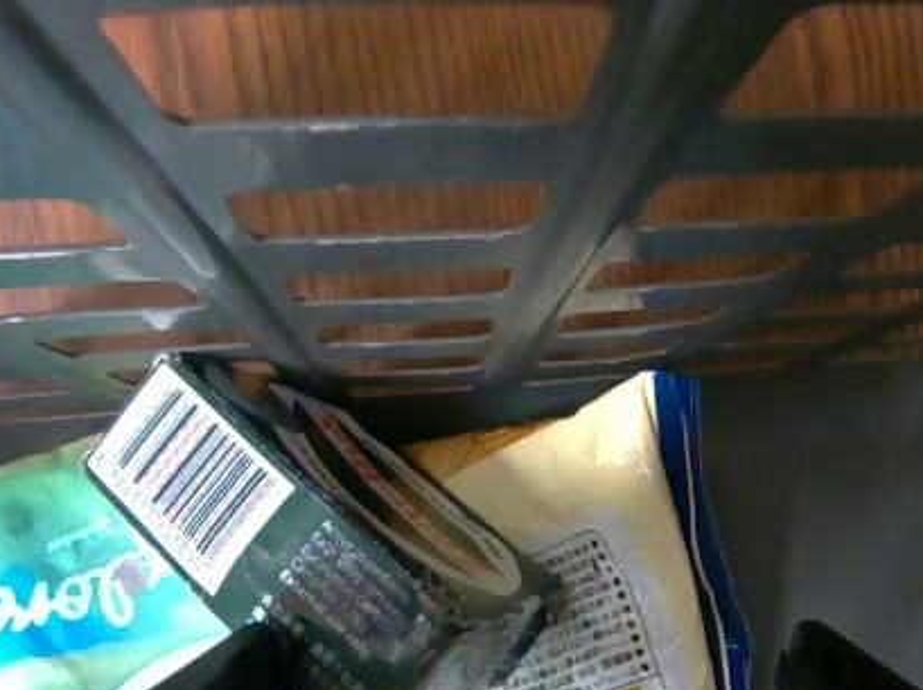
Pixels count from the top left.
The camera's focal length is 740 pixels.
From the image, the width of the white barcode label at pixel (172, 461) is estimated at 19 mm.
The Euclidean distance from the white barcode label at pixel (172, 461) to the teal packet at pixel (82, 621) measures 35 mm.
